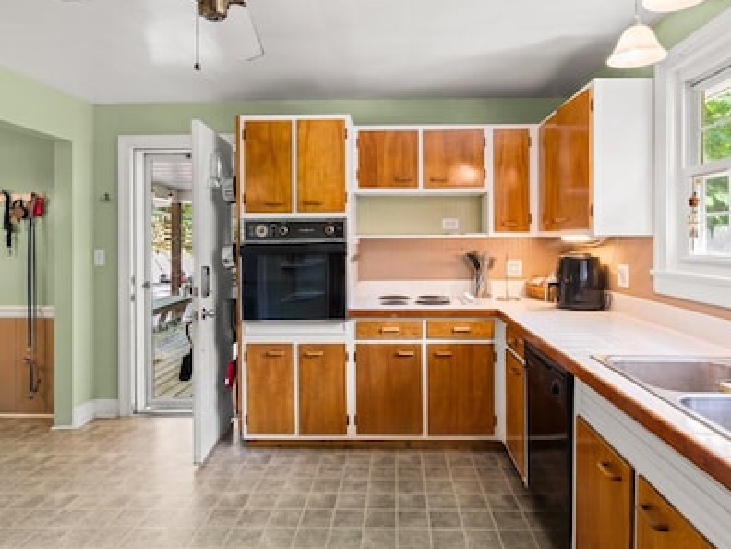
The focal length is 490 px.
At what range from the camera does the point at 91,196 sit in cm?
377

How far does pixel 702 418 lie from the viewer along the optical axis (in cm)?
113

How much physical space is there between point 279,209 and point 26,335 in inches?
91.2

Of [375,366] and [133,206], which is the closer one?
[375,366]

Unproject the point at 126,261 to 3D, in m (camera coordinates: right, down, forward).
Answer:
(-1.81, -0.11, 3.78)

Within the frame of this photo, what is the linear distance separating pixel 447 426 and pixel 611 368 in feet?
5.48

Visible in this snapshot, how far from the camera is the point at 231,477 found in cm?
284

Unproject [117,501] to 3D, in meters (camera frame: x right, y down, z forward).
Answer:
(-1.27, 1.15, 2.63)

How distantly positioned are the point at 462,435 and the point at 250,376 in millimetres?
1394

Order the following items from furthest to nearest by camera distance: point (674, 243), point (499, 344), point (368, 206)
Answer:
point (368, 206) > point (499, 344) > point (674, 243)

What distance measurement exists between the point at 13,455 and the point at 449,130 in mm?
3486

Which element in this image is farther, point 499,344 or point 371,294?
point 371,294

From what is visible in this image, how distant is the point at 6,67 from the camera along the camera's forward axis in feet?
9.78

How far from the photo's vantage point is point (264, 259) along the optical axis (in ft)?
10.2

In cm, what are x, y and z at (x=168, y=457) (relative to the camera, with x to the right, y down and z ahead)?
(-121, 112, 315)

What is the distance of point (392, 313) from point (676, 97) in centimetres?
192

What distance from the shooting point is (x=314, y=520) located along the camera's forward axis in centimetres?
240

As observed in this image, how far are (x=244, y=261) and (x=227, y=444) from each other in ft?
3.95

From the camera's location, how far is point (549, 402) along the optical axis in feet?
6.62

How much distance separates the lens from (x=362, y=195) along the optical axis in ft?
11.6

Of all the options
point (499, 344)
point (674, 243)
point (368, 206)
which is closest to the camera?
point (674, 243)

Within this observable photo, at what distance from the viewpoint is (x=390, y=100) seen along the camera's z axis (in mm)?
3573

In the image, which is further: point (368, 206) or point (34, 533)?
point (368, 206)
